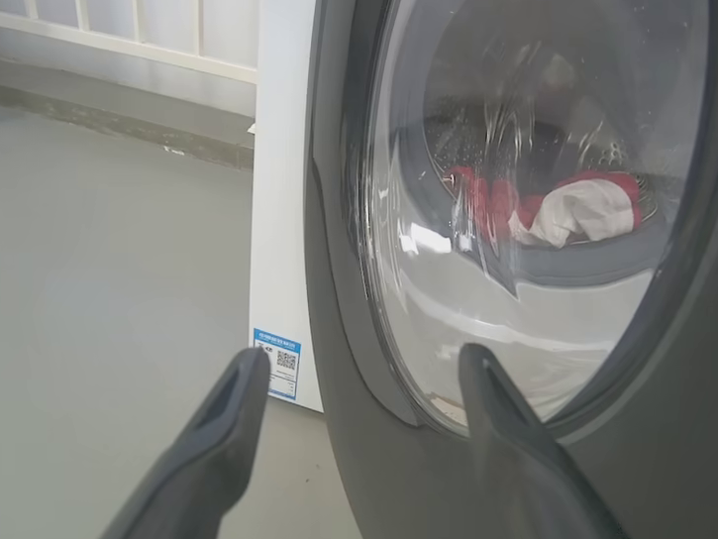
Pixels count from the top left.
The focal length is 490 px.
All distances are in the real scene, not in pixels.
dist the point at <296, 24> to the point at <36, 27>: 113.9 cm
sensor-to-point at <204, 35> distance: 114.9 cm
far object the point at <65, 6> vs the point at <21, 301>: The point at <65, 6>
sensor-to-point at <296, 24> distance: 40.7 cm
depth at the point at <117, 467>: 52.5 cm
lens-to-point at <77, 94> distance: 120.9 cm
viewer distance to the point at <36, 27>: 119.3 cm
